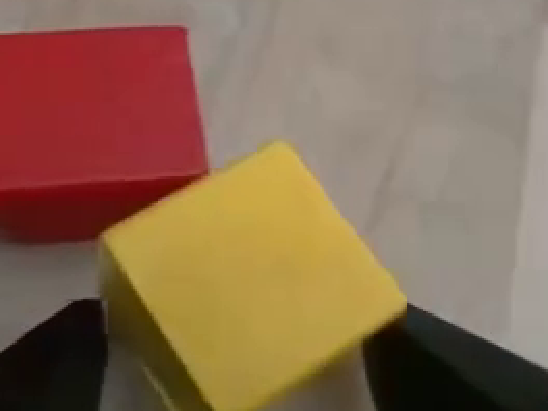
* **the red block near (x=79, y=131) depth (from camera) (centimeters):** 9.8
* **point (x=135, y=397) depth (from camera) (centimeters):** 10.4
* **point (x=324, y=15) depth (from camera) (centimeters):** 14.5
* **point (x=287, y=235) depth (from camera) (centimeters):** 8.6
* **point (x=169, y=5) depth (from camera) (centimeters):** 13.6
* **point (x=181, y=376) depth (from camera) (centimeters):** 8.1
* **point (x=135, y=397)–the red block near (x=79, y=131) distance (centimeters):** 4.2
